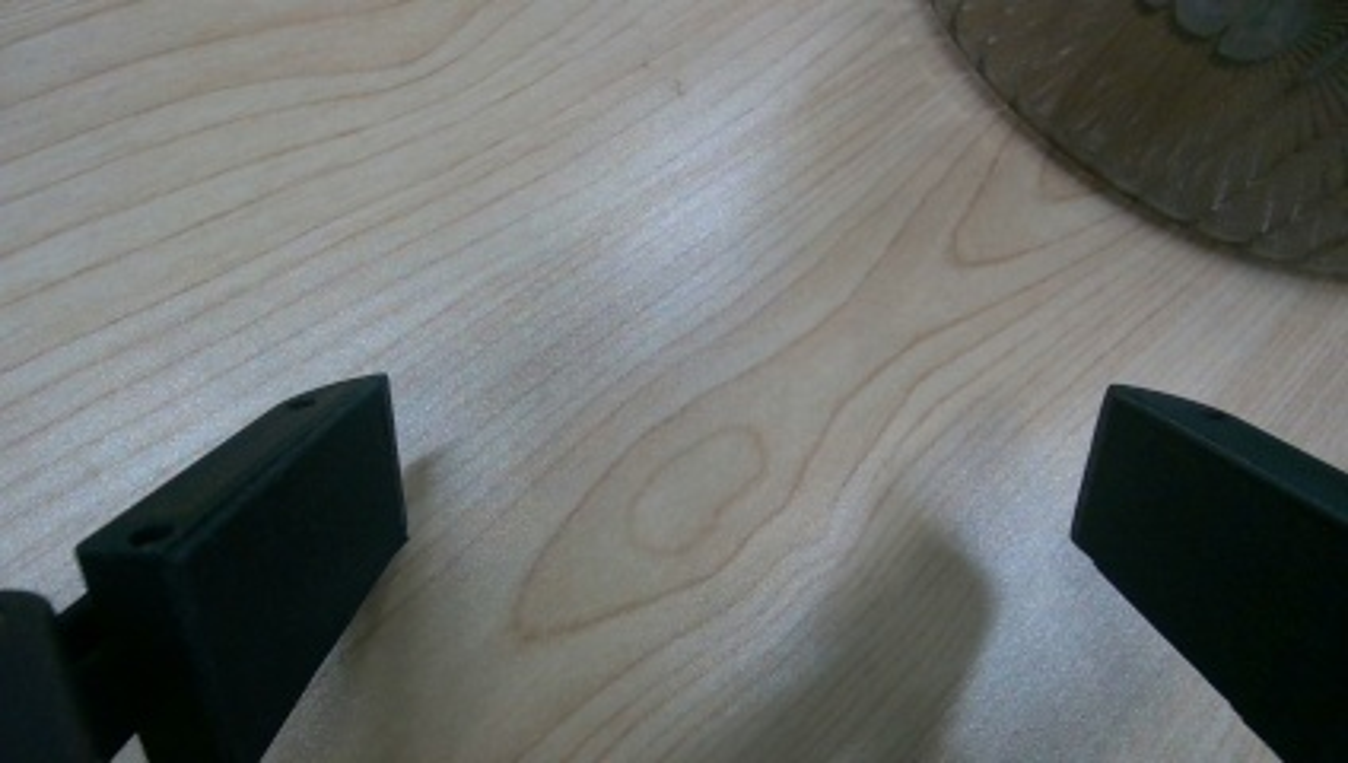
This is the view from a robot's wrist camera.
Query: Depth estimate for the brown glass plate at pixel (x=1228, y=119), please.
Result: about 11.5 cm
